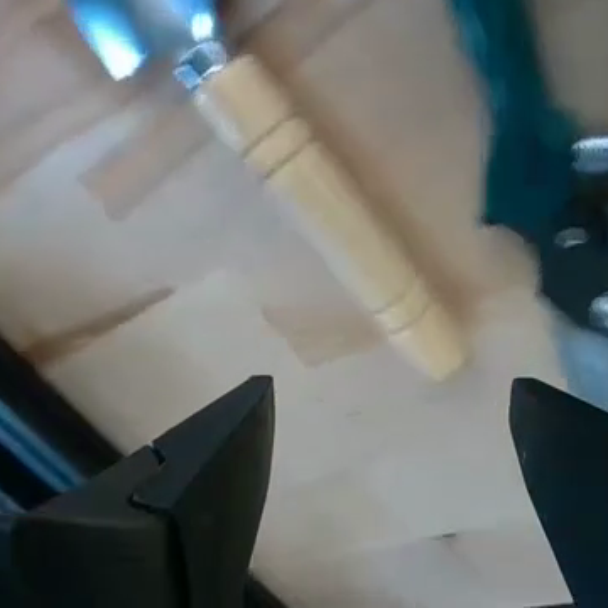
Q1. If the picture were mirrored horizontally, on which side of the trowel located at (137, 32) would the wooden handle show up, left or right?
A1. left

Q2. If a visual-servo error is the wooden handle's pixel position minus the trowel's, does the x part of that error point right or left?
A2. right

